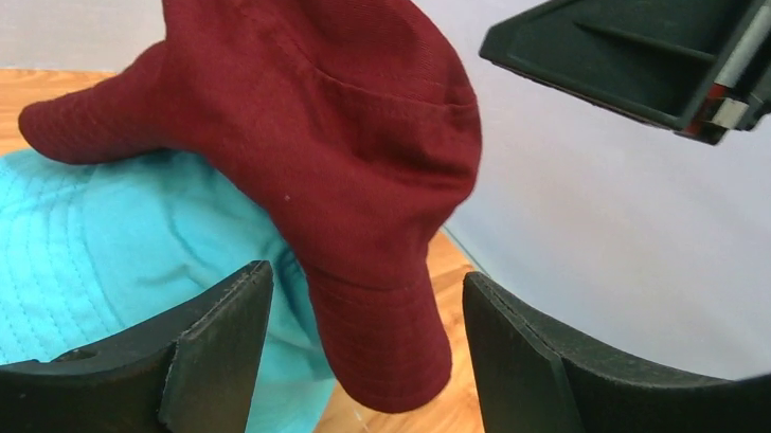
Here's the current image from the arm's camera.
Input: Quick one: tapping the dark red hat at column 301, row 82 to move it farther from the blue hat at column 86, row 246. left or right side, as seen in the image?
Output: left
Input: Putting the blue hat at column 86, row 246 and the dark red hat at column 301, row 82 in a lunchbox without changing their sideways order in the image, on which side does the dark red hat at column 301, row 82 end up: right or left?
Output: right
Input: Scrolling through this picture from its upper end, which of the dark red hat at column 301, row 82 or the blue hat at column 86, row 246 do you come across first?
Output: the dark red hat
